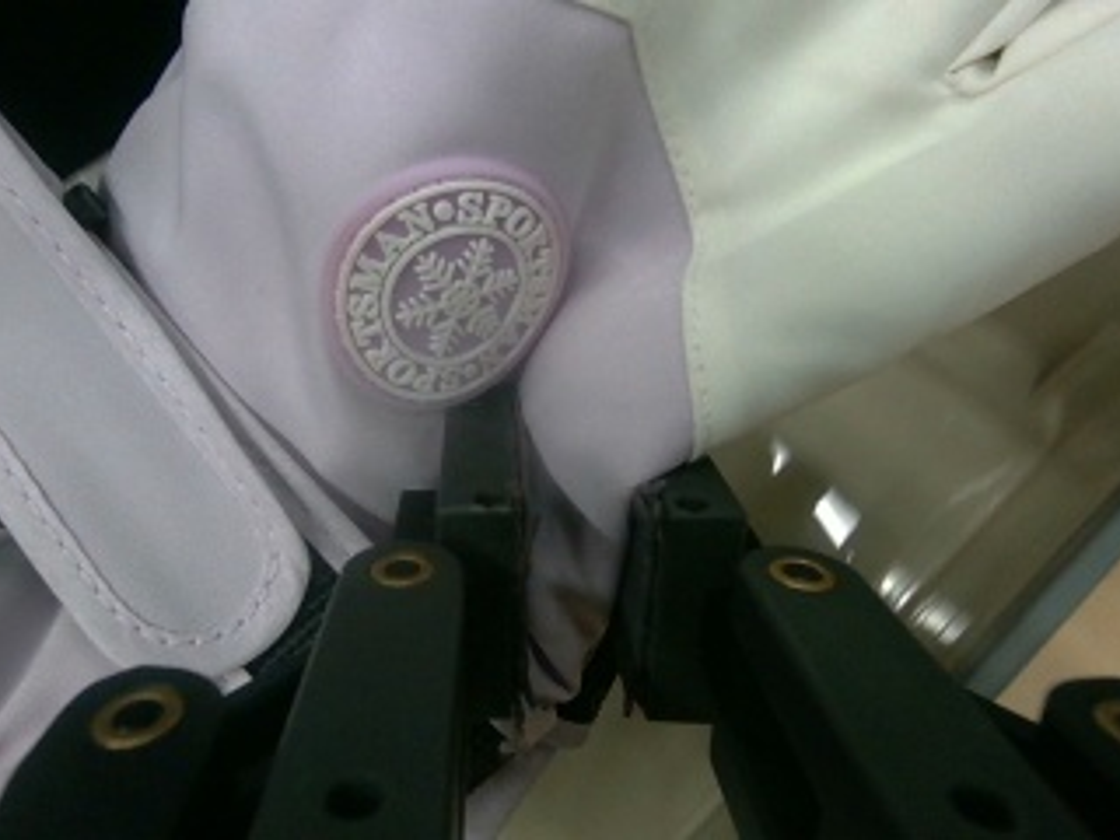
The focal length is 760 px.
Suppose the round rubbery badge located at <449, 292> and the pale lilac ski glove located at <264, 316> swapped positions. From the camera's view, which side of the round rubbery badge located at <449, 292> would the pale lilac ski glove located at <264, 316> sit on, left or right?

right

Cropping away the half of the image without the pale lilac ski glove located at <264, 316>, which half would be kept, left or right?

left

